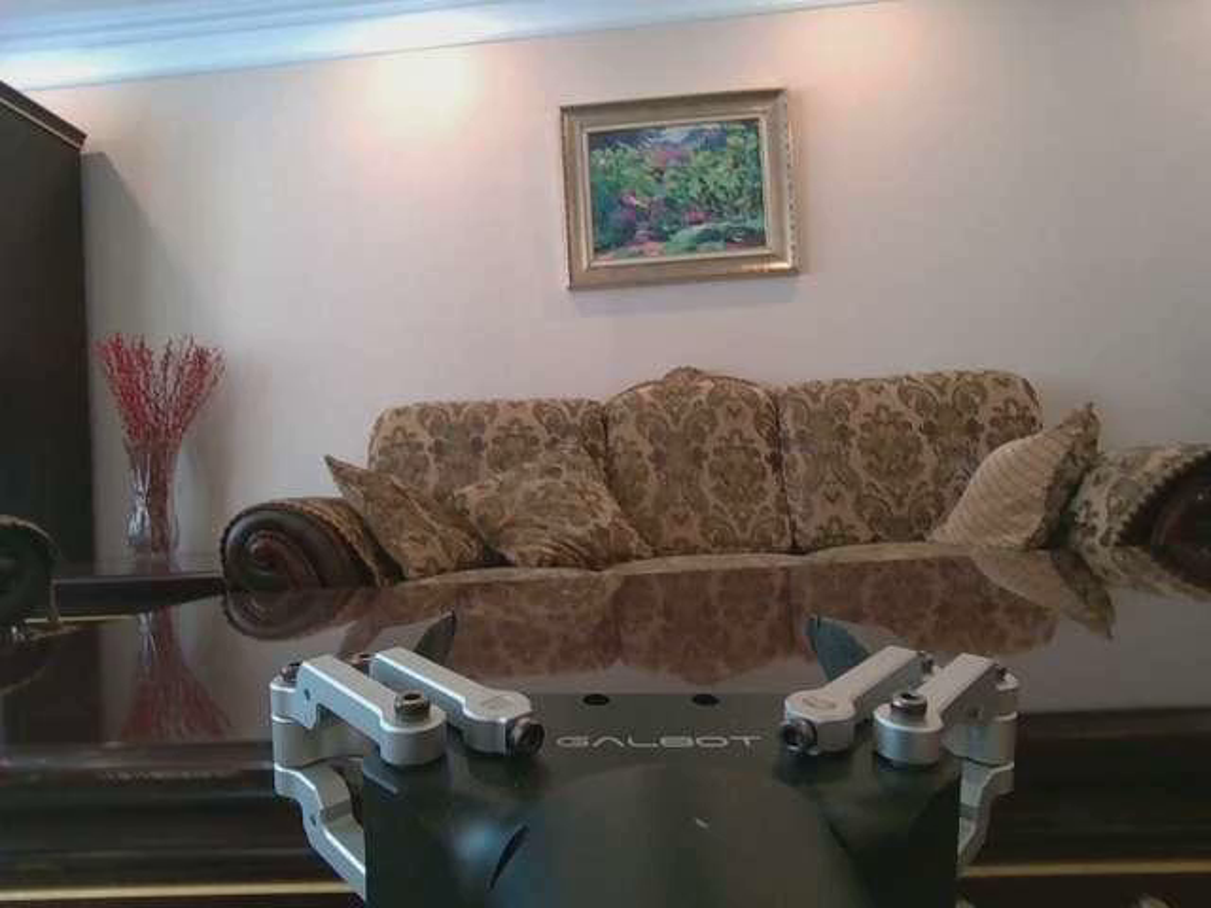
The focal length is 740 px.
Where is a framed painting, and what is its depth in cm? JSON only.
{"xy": [676, 184], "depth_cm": 242.4}
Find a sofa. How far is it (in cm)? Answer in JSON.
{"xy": [701, 473], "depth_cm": 209.2}
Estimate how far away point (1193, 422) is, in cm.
227.0
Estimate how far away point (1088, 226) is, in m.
2.328
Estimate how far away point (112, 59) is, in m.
2.588
